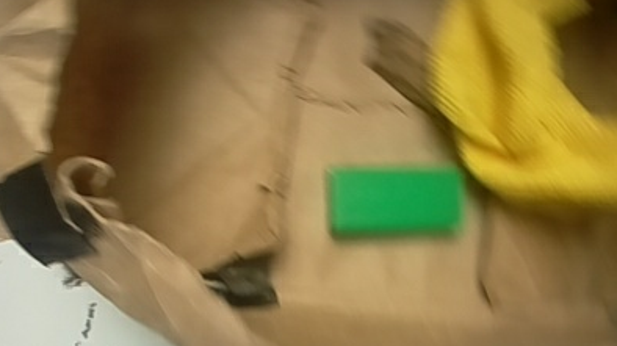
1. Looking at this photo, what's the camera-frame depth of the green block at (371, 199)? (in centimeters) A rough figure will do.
approximately 24 cm
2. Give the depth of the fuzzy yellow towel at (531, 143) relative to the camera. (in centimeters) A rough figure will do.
approximately 21 cm
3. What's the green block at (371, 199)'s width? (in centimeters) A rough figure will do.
approximately 3 cm
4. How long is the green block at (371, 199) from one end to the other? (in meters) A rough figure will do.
approximately 0.06 m
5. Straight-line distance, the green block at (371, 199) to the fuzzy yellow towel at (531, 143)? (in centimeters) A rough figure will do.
approximately 7 cm
